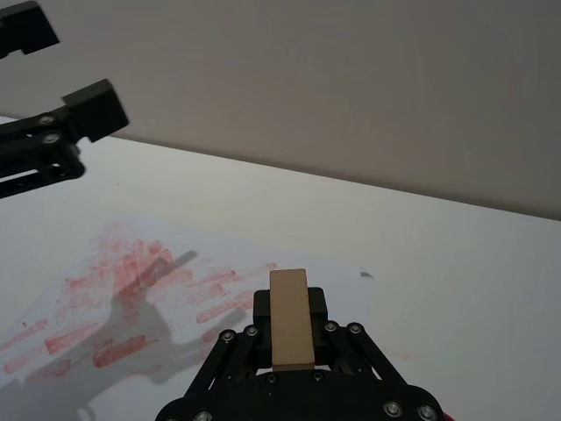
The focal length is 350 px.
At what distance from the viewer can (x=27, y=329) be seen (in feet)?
1.040

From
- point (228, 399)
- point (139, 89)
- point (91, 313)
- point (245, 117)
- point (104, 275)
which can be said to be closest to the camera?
point (228, 399)

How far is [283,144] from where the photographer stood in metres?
0.460

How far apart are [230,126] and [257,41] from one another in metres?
0.136

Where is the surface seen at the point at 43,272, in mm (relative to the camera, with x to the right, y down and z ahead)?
(-251, 66, 365)

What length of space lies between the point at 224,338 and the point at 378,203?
0.958ft

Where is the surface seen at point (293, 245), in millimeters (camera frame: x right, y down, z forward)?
(15, 36, 360)

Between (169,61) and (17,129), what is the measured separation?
357 millimetres

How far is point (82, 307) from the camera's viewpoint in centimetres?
32.7

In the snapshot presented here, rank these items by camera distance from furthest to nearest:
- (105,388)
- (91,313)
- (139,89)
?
(139,89)
(91,313)
(105,388)

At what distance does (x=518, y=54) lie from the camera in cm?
27.3

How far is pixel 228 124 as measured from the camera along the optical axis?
0.478 metres

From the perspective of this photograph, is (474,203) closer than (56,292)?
No

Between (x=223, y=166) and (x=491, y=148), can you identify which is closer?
(x=491, y=148)

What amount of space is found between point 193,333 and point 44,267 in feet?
0.660

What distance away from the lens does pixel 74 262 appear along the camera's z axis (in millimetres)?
370

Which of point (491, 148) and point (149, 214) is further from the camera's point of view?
point (149, 214)

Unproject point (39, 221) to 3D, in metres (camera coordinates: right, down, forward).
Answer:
(-0.297, 0.013, 0.425)

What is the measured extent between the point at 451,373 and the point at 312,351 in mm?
185

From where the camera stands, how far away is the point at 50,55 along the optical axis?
50.2 centimetres

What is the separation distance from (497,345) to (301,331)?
8.49 inches

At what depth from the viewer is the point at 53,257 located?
37.9cm

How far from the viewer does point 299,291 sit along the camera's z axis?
0.500 ft
